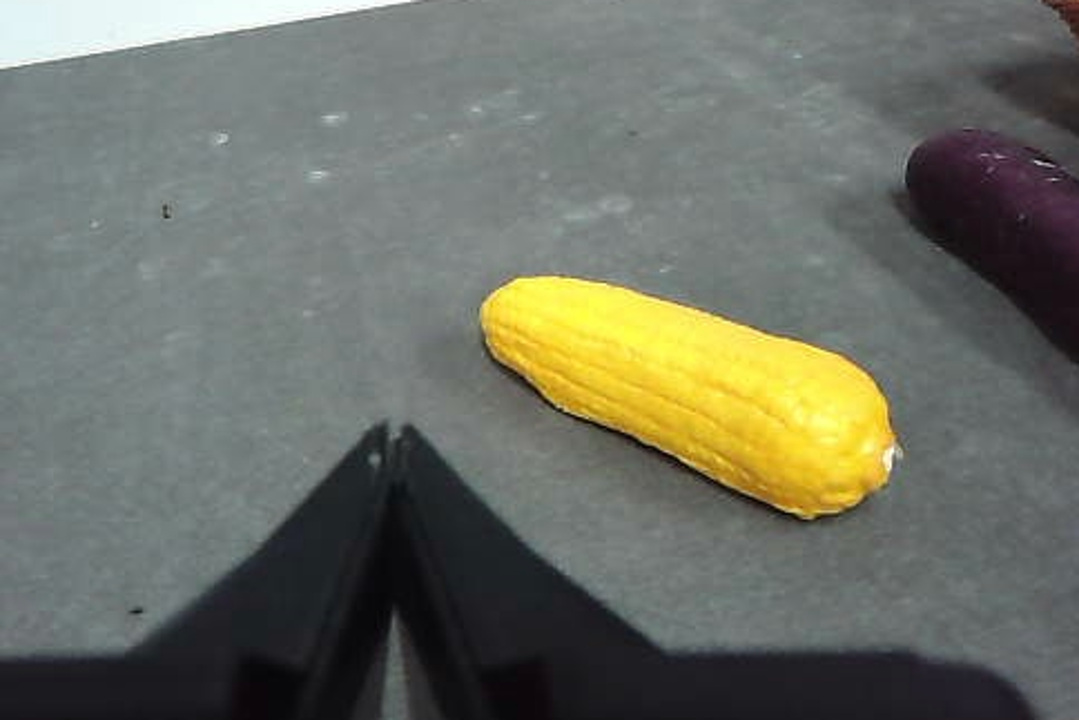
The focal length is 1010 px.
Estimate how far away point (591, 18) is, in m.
0.663
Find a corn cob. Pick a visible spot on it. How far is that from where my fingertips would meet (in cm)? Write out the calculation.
Where the fingertips would meet: at (390, 459), depth ~ 13.3 cm
Corn cob: at (685, 391), depth ~ 28.7 cm
Forward = object depth - fingertip depth = 28.7 - 13.3 = 15.4 cm
Right of the fingertips ~ 8.3 cm
Down from the fingertips ~ 1.2 cm
Total distance = sqrt(forward**2 + right**2 + down**2) = sqrt(15.4**2 + 8.3**2 + 1.2**2) = 17.5 cm
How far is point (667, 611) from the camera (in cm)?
26.0
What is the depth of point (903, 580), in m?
0.260
